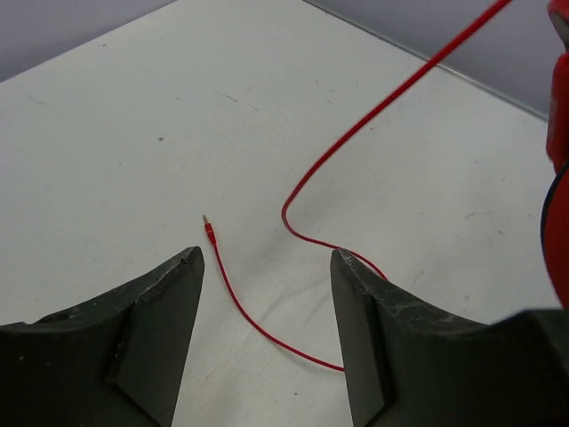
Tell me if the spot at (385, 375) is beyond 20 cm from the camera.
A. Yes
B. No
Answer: B
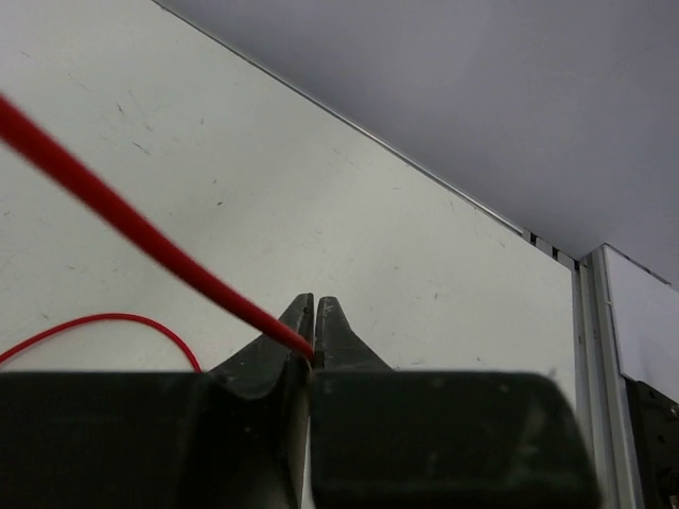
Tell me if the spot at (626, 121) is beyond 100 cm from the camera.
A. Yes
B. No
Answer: B
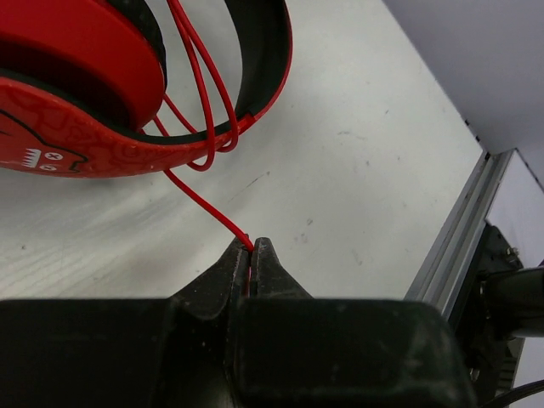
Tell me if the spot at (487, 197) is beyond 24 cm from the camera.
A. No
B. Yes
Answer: B
